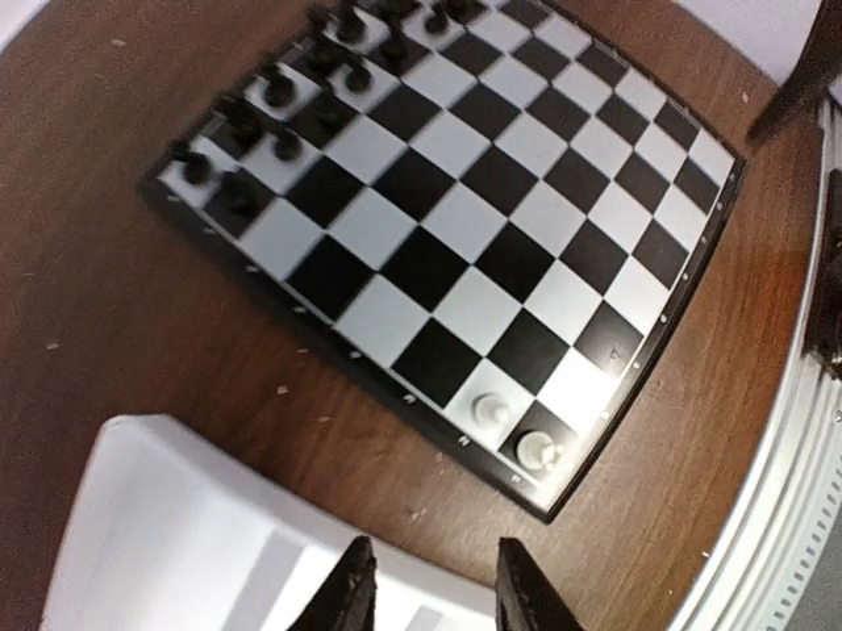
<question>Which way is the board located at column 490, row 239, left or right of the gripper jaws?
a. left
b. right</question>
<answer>b</answer>
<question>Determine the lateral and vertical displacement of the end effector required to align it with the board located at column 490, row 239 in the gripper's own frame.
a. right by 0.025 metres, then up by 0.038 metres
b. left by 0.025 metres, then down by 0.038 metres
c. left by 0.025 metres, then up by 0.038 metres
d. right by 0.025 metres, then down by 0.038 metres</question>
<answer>a</answer>
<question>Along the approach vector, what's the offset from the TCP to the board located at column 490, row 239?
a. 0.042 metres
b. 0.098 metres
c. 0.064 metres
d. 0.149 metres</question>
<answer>d</answer>
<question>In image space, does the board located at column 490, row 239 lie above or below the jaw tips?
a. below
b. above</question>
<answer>b</answer>
